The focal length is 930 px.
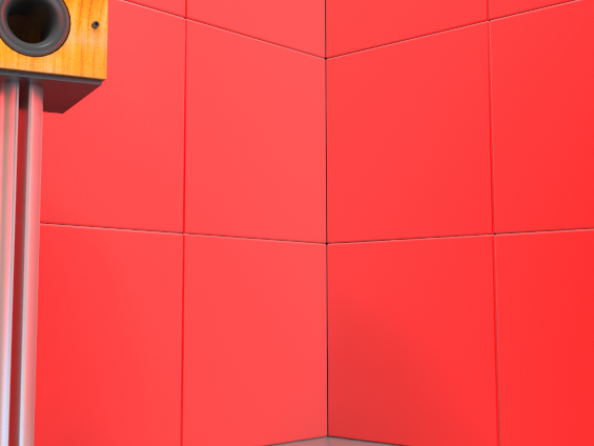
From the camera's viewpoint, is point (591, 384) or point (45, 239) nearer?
point (45, 239)

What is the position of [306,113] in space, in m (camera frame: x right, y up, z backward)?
(0.02, 0.29, -2.44)

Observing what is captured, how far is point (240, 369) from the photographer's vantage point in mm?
2207

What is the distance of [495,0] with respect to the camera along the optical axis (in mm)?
2169

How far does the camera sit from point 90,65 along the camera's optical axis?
4.07 feet

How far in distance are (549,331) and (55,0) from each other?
1297mm

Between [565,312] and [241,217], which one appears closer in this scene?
[565,312]

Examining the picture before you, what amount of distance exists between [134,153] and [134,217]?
0.14 meters

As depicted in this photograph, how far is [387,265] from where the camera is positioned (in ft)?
7.65

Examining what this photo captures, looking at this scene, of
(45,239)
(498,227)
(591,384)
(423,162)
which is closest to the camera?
(45,239)

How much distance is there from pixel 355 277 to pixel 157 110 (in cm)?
69

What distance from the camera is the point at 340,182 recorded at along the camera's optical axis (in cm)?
245

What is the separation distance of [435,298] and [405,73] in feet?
1.85

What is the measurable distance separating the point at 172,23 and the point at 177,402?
853 mm

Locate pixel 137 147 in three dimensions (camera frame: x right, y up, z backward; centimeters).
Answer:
(-35, 16, -202)

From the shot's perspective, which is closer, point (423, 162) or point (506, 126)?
point (506, 126)

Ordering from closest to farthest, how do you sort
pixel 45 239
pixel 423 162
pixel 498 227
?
pixel 45 239
pixel 498 227
pixel 423 162

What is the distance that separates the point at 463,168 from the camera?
220cm

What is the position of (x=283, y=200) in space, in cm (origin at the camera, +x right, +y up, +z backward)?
(-3, 6, -235)

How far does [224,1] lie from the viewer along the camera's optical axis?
224 cm

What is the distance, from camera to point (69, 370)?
1.86 m

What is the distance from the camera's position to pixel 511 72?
83.9 inches

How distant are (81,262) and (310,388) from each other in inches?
30.2
